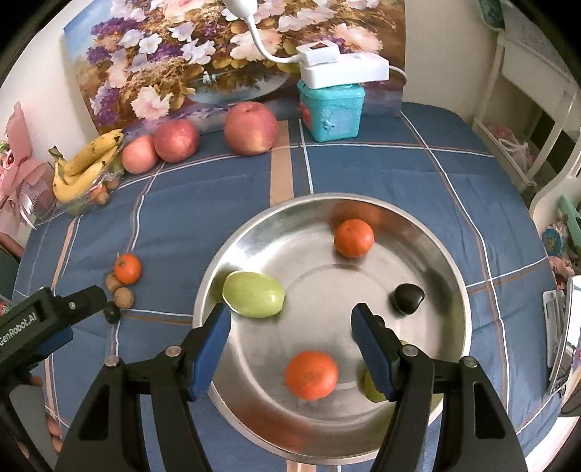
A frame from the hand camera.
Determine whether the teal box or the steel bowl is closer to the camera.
The steel bowl.

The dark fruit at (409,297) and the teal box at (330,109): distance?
23.8 centimeters.

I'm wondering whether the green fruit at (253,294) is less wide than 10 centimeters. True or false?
True.

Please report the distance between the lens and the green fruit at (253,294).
16.7 centimeters.

